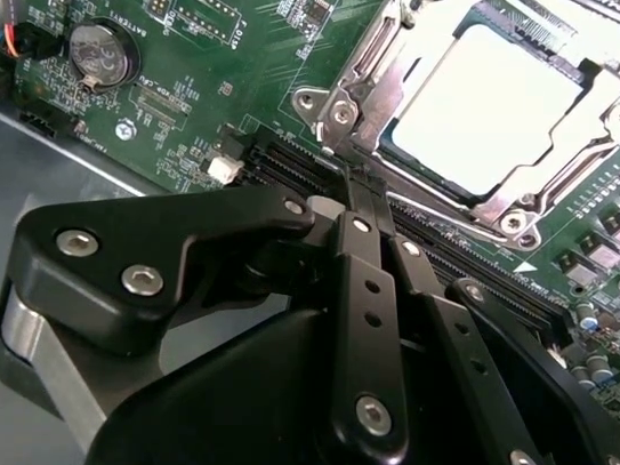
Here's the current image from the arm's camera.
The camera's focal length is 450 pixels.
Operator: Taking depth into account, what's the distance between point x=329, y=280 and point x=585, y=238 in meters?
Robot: 0.112 m
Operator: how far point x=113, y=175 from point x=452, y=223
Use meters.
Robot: 0.129 m
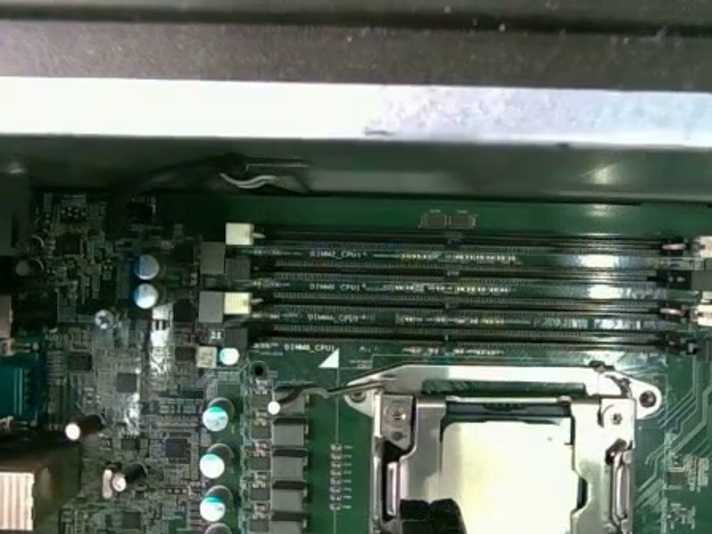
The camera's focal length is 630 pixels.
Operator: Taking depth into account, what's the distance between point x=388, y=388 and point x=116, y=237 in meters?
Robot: 0.100 m
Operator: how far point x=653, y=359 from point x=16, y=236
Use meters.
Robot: 0.193 m
